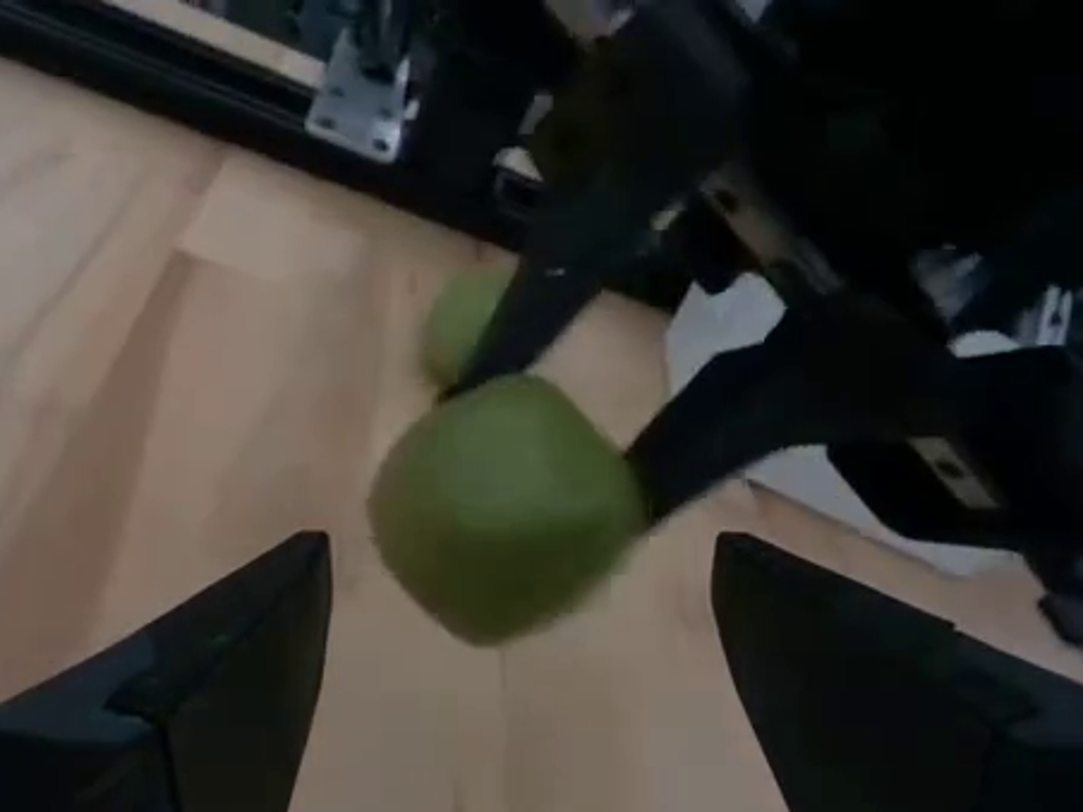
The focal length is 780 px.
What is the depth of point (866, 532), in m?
0.378
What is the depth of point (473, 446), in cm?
12.2
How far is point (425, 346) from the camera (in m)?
0.323
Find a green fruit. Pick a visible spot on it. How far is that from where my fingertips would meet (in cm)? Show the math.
Where the fingertips would meet: pixel (535, 574), depth ≈ 11.0 cm
Green fruit: pixel (470, 298), depth ≈ 31.7 cm
Ahead = object depth - fingertip depth = 31.7 - 11.0 = 20.7 cm
Right of the fingertips ≈ -0.7 cm
Down from the fingertips ≈ -7.6 cm
Total distance = √(ahead² + right² + down²) = √(20.7² + (-0.7)² + (-7.6)²) = 22.1 cm
